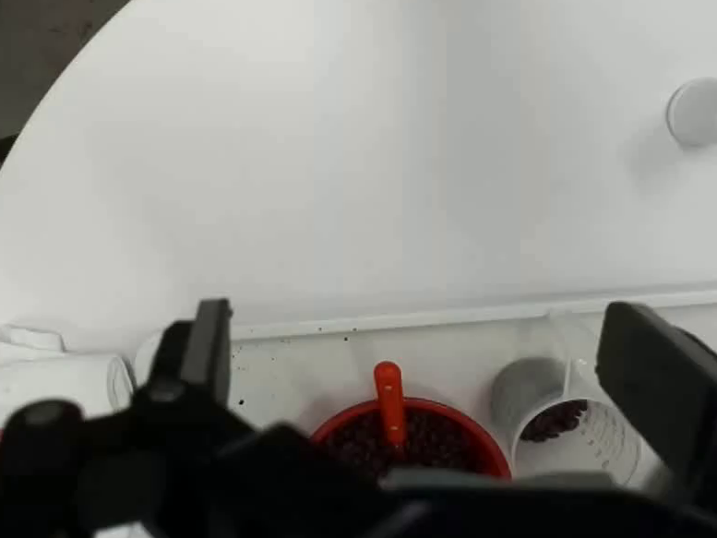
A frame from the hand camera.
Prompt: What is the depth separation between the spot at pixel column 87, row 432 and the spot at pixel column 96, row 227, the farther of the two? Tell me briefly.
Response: By about 15.7 in.

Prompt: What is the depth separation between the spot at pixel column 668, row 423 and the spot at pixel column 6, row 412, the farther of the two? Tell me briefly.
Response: By about 14.1 in.

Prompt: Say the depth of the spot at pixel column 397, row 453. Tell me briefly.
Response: Estimated at 20.0 in.

